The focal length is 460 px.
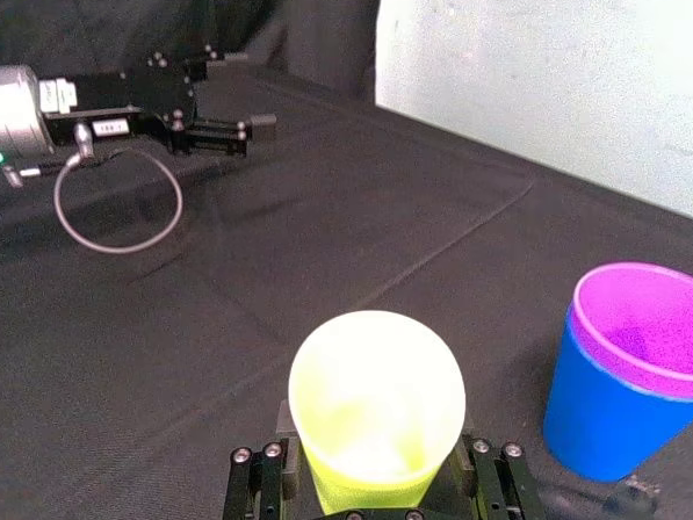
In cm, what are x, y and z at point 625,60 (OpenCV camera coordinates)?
(37.3, -26.7, 61.4)

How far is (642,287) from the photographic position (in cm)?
20.9

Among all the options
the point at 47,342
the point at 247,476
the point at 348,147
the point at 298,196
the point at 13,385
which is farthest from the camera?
the point at 348,147

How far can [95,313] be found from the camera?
0.323 metres

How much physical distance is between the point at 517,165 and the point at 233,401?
14.75 inches

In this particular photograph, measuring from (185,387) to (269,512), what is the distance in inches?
6.17

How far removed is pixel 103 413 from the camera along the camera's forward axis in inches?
10.16

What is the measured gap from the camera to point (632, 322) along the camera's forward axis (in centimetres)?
22.0

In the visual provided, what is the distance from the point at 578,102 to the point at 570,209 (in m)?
0.359

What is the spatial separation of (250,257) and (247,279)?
0.090 feet

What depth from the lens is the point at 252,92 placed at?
0.684m

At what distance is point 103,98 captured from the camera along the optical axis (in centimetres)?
30.5

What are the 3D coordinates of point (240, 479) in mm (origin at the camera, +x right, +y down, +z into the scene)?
(-34, 70, 143)

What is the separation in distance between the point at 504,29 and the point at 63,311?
72.8 cm

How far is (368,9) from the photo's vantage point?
2.582ft

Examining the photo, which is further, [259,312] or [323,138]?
[323,138]

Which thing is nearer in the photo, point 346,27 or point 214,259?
point 214,259

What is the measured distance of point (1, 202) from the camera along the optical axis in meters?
0.448

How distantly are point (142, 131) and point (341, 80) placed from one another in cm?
60.2

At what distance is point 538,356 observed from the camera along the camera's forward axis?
284mm

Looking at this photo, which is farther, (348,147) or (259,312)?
(348,147)

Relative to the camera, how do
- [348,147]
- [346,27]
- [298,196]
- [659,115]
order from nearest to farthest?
[298,196] < [348,147] < [659,115] < [346,27]

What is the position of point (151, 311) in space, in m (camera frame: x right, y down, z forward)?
(-0.139, 0.037, 0.324)
